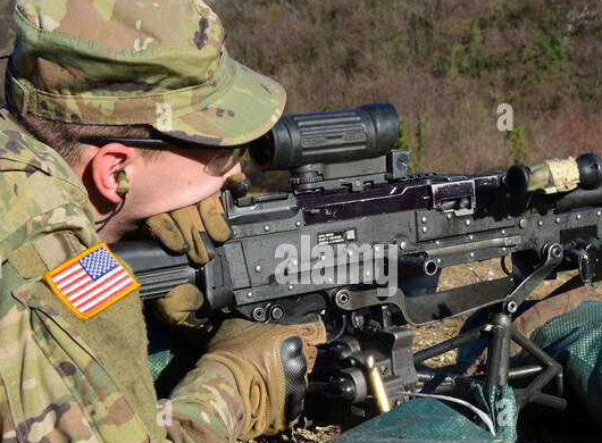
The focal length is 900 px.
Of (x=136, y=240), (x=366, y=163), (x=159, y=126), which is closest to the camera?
(x=159, y=126)

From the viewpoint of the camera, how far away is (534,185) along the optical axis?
3653 mm

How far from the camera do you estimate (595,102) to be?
2233 centimetres

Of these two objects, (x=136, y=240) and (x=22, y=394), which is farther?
(x=136, y=240)

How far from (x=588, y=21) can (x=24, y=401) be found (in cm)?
2511

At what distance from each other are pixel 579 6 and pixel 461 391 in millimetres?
24063

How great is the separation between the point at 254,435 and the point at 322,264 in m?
0.74

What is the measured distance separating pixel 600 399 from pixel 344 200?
3.95ft

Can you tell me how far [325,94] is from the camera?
2218cm

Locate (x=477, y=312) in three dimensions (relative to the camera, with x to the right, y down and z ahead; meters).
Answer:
(0.78, 0.41, 3.90)

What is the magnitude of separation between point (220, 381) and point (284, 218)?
2.99 feet

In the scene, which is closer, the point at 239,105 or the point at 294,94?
the point at 239,105

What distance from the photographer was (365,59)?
2251 cm

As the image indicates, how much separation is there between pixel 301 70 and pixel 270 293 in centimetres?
2015

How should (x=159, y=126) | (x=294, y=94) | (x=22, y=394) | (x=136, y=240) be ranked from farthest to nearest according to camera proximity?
(x=294, y=94) → (x=136, y=240) → (x=159, y=126) → (x=22, y=394)

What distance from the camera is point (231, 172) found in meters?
2.63

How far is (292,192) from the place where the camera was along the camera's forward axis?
11.2 ft

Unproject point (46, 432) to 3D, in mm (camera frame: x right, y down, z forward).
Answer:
(-509, 422, 1776)

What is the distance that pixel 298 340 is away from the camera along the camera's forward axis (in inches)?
113

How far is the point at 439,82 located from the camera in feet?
70.7

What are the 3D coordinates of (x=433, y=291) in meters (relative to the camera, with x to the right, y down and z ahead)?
(0.54, 0.29, 3.61)

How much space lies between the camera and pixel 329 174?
3.47 meters

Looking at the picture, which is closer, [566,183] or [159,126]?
[159,126]
